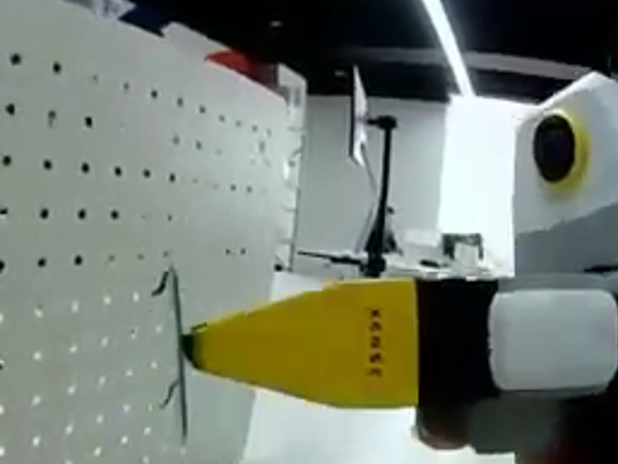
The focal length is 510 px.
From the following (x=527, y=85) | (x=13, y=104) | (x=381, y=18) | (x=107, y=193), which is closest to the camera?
(x=13, y=104)

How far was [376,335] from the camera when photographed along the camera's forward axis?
4.01 inches

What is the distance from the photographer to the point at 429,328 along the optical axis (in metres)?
0.102

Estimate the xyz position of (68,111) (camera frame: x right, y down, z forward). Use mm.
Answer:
(-120, -67, 241)

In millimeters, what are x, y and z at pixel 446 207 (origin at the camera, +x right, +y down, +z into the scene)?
(1567, -306, 5634)

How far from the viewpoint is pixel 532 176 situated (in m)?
0.170

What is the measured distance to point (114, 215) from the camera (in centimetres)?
28.4

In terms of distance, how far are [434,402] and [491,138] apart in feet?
19.481

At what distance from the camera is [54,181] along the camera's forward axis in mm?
237

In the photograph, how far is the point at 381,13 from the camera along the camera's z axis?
4287 millimetres

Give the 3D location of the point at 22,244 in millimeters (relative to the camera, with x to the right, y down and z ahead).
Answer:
(-139, 3, 222)

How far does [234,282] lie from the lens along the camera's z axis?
419 millimetres

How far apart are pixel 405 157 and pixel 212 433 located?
224.49 inches

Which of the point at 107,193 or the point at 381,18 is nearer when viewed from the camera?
the point at 107,193

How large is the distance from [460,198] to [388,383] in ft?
18.936

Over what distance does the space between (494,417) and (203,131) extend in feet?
0.964

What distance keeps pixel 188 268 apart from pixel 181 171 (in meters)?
0.070

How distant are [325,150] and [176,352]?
5555 millimetres

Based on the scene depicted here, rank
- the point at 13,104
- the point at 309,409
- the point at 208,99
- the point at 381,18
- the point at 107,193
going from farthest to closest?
the point at 381,18 → the point at 309,409 → the point at 208,99 → the point at 107,193 → the point at 13,104

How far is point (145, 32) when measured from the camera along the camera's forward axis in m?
0.290

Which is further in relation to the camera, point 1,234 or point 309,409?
point 309,409

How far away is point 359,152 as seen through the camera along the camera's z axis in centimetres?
238.8
